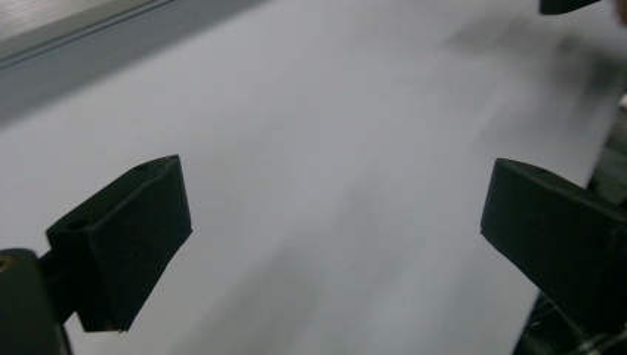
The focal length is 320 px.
So how far away from us is the point at (142, 222) in this picture? A rough figure will do. Use a full sentence.
Answer: The z-distance from the camera to the point at (142, 222) is 3 inches.
Could you figure out which of the point at (450, 330) and the point at (157, 147) is farther away? Use a full sentence.
Answer: Out of the point at (450, 330) and the point at (157, 147), the one further from the camera is the point at (157, 147).
which one closer to camera, the point at (167, 114) or the point at (229, 247)? Use a full sentence.
Answer: Looking at the point at (167, 114) and the point at (229, 247), what sits nearer the lens is the point at (229, 247).
camera to the point at (182, 133) distance pls
A rough figure will do. Use a full sentence.
Answer: The picture puts the point at (182, 133) at a depth of 7 inches.
